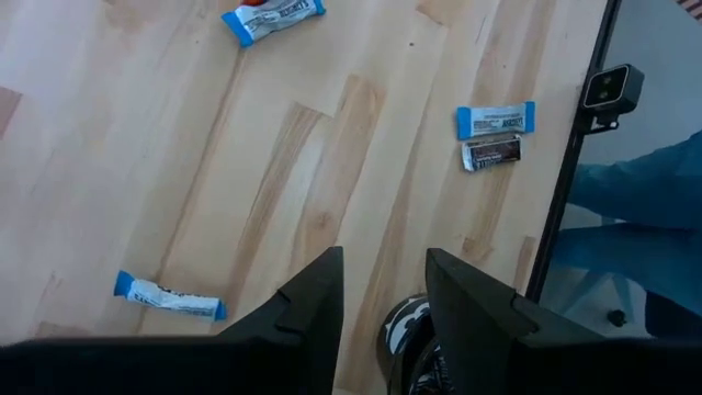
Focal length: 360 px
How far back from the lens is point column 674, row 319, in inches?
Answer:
35.2 inches
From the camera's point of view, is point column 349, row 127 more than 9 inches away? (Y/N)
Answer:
Y
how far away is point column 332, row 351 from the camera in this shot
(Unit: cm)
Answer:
8.5 centimetres
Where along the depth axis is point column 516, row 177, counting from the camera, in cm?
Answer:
40.4 centimetres
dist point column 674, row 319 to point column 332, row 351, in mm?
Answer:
1181 millimetres
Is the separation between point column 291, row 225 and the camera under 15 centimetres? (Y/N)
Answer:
N
